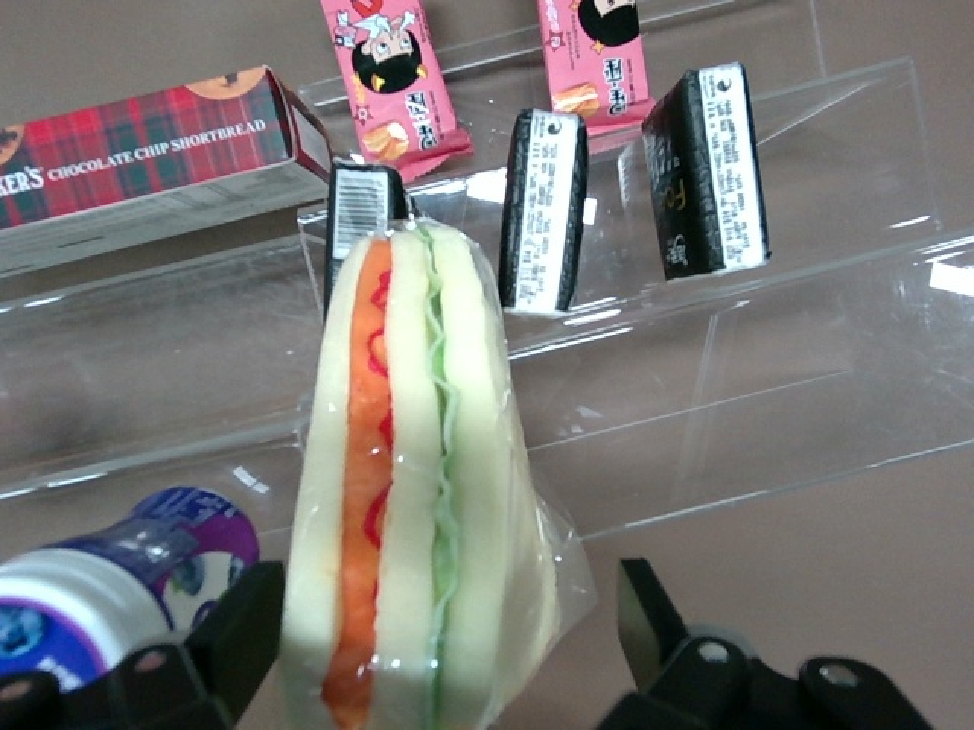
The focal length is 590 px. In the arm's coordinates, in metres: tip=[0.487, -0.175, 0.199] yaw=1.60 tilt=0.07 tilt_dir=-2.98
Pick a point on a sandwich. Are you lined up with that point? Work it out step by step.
Sandwich: pixel (420, 487)
Where the gripper would land: (456, 567)
Offset right in the image ≈ -0.007 m
Offset up in the image ≈ 0.025 m
Image right, in the arm's axes = (cos(yaw), sin(yaw)) = (cos(1.60), sin(1.60)) = (-0.029, 1.000)
Image up, in the arm's axes = (-sin(yaw), cos(yaw)) = (-1.000, -0.029)
Move = offset right * image right + offset up * image up = -0.007 * (-0.029, 1.000) + 0.025 * (-1.000, -0.029) = (-0.025, -0.008) m
Target = tip + move = (0.487, -0.175) + (-0.025, -0.008) = (0.462, -0.183) m
Distance to move = sqrt((-0.025)^2 + (-0.008)^2) = 0.026 m
Lined up (within 0.02 m)? 0.026 >= 0.02, so no
